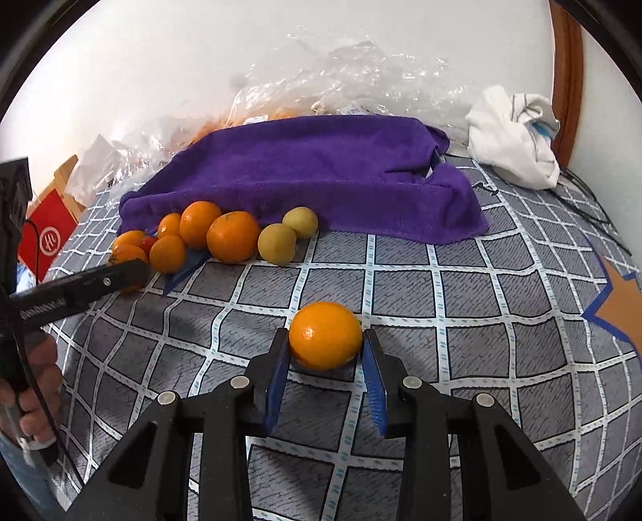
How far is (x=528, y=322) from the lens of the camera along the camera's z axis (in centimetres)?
11.0

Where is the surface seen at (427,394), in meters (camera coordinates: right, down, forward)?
(0.033, 0.039, 0.068)

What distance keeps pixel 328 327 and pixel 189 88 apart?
2.017 feet

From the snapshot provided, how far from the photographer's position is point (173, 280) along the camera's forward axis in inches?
6.66

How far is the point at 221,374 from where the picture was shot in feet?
0.39

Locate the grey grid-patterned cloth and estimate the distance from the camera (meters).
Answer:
(441, 288), 0.139 meters

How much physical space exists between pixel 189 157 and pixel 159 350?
286 millimetres

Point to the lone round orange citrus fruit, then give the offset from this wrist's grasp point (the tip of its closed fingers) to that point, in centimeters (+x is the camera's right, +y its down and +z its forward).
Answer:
(325,335), offset (-0.1, -1.0, -2.8)

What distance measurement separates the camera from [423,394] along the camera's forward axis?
0.225ft

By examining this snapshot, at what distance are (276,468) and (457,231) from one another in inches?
7.28

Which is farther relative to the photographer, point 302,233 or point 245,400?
point 302,233

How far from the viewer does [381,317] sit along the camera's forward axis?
0.13 meters

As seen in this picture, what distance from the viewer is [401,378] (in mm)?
80

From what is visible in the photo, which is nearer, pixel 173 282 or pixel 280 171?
pixel 173 282

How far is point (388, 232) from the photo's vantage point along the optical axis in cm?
17.4

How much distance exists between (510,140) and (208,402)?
330mm

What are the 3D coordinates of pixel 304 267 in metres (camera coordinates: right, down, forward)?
(-0.014, -0.004, 0.165)

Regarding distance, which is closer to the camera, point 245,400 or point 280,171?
point 245,400

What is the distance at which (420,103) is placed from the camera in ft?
1.07
